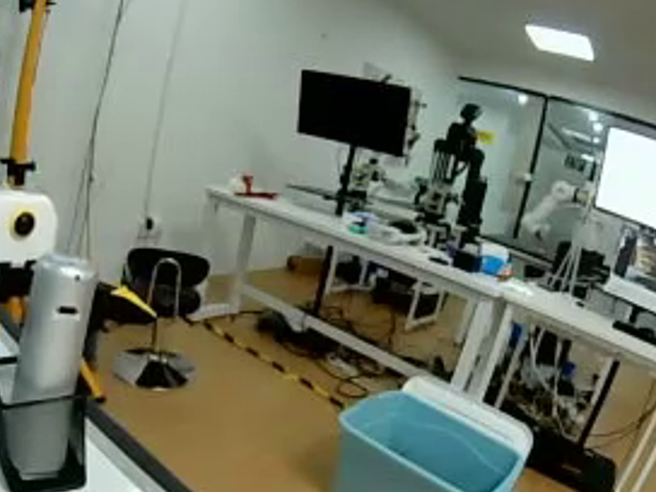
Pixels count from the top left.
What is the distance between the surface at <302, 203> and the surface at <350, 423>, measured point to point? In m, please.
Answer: 1.42
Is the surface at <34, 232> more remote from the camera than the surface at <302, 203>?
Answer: no
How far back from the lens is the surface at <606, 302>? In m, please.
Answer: 2.01
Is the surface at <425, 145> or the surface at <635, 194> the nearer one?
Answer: surface at <635, 194>
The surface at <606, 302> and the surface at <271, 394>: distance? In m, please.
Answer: 1.56
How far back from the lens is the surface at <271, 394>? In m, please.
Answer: 2.15
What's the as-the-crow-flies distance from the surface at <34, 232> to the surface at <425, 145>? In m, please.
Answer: 5.49
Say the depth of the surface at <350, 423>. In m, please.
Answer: 1.49
